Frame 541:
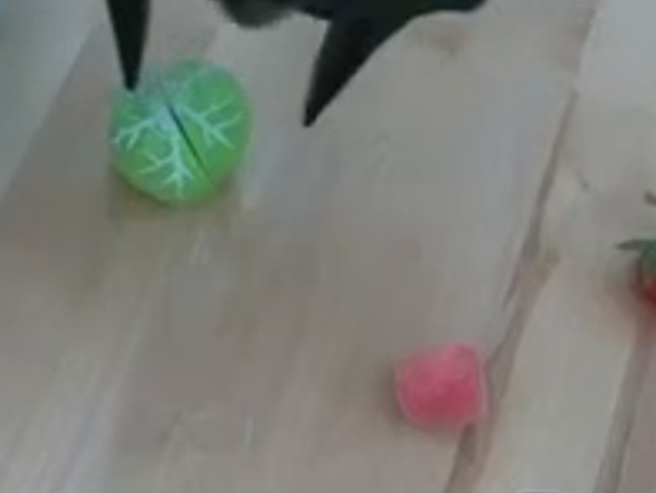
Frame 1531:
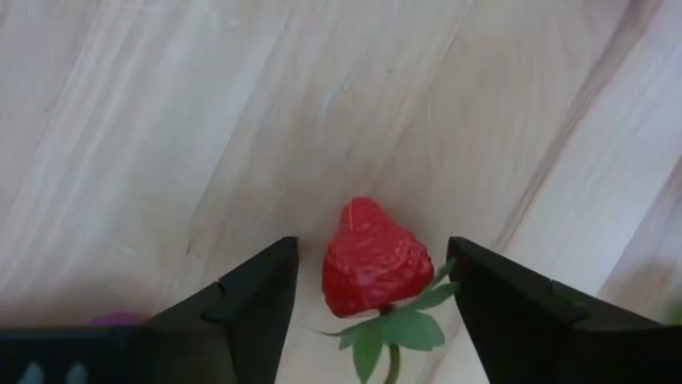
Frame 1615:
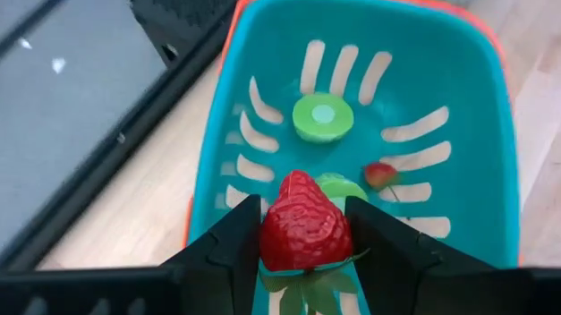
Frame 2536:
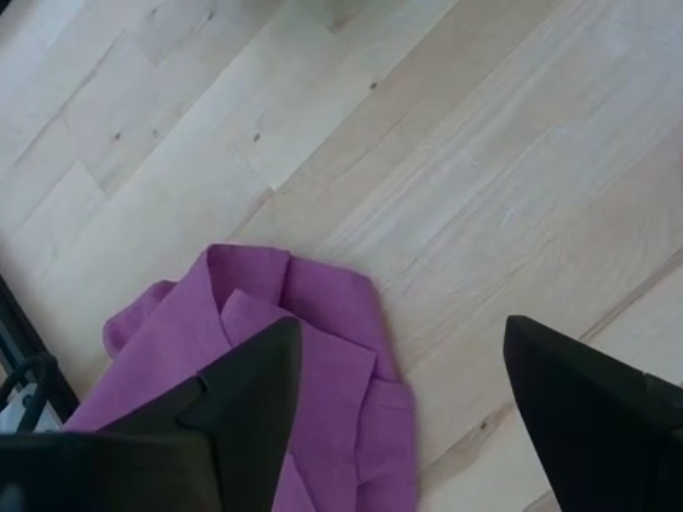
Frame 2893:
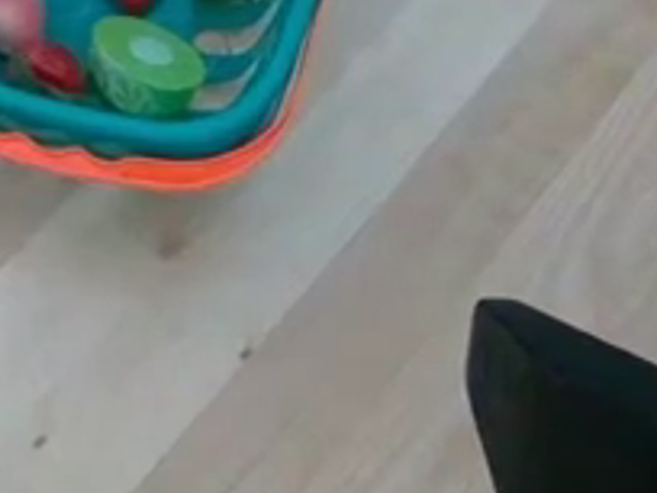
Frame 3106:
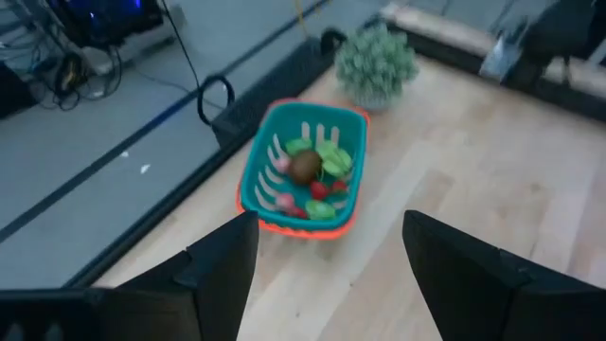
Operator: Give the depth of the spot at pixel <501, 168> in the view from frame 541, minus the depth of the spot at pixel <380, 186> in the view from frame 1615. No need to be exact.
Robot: 21 cm.
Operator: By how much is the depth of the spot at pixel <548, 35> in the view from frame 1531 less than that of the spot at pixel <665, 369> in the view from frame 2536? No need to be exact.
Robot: 11 cm.
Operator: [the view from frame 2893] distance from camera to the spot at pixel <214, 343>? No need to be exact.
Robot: 40 cm.
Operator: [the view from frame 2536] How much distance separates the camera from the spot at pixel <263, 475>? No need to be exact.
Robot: 8 cm.
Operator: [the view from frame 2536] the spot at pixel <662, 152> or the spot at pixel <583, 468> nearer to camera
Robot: The spot at pixel <583, 468>.
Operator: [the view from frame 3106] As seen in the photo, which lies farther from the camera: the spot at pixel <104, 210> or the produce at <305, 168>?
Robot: The spot at pixel <104, 210>.
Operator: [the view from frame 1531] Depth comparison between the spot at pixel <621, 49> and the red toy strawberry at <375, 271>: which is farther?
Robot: The spot at pixel <621, 49>.
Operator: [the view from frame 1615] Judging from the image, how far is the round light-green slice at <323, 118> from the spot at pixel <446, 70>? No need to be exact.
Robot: 9 cm.
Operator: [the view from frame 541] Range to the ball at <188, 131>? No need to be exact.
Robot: 38 cm.
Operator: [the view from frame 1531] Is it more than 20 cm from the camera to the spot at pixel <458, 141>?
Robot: No.
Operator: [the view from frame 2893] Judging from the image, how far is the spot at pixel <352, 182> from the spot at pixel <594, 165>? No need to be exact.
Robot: 11 cm.
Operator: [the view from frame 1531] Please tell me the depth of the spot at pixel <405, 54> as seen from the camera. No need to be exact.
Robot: 10 cm.
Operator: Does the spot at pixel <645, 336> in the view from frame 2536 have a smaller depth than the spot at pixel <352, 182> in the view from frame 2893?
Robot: Yes.
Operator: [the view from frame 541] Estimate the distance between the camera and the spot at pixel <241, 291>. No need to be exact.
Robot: 40 cm.
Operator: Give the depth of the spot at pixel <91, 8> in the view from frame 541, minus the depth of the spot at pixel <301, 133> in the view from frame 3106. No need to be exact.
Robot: -11 cm.
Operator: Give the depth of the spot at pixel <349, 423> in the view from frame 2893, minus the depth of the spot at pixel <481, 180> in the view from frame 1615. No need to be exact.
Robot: 25 cm.
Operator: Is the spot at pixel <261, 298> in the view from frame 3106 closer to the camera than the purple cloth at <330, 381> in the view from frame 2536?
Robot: No.
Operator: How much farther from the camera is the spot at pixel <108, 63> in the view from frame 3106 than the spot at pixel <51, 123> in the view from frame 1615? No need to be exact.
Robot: 91 cm.
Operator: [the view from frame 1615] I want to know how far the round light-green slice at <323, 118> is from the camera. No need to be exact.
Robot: 23 cm.
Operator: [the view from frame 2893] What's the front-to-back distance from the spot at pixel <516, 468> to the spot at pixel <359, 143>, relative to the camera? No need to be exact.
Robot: 34 cm.
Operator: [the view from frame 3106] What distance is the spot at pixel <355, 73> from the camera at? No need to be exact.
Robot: 54 cm.
